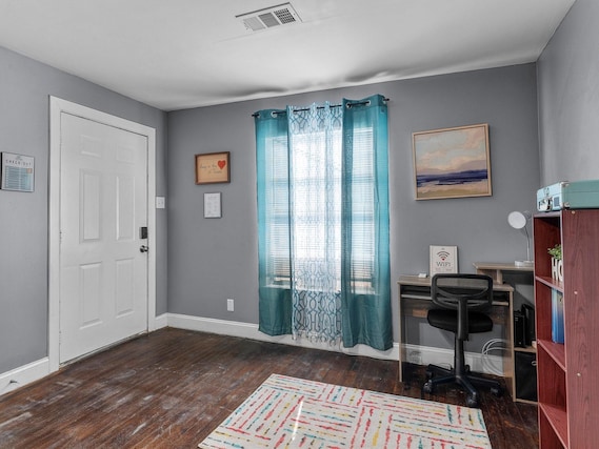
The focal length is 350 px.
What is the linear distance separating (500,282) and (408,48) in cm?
188

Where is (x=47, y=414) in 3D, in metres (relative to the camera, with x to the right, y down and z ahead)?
(-1.61, 1.22, 2.23)

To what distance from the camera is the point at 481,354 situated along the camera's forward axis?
2.90 m

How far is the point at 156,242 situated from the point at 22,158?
5.14ft

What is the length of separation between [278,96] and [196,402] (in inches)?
112

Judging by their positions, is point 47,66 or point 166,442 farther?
point 47,66

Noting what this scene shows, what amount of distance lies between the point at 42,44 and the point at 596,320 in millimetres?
3544

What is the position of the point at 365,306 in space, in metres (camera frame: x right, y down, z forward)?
(0.60, 0.74, 3.20)

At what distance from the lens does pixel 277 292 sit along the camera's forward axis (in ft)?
11.4

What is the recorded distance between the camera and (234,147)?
12.3 feet

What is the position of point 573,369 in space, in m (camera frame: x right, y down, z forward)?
(0.99, 0.53, 1.29)

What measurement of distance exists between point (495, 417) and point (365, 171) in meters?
2.04

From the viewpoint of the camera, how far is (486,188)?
289cm

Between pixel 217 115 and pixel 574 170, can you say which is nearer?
pixel 574 170

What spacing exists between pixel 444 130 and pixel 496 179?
0.58m

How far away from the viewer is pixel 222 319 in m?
3.85

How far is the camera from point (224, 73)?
3.05m

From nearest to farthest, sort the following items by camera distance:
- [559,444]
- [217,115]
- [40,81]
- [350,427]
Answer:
[559,444] < [350,427] < [40,81] < [217,115]

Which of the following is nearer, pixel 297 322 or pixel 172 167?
pixel 297 322

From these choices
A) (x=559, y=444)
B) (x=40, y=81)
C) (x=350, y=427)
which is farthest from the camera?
(x=40, y=81)

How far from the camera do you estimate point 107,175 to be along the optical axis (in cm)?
334

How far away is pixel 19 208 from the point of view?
260 centimetres

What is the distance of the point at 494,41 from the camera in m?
2.51
